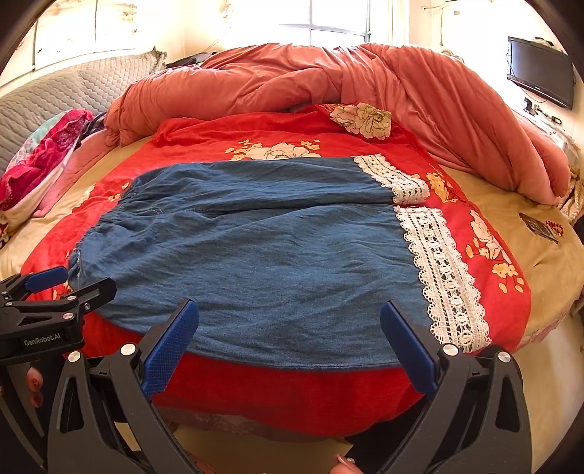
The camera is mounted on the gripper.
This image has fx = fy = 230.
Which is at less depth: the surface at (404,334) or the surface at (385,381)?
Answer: The surface at (404,334).
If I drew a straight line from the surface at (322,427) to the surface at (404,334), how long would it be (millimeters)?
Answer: Approx. 149 mm.
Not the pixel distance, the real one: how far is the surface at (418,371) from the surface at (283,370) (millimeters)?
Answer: Approx. 112 mm.
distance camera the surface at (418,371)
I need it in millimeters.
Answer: Approx. 63 mm.
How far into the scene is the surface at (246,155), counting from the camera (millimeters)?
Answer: Approx. 443 mm.
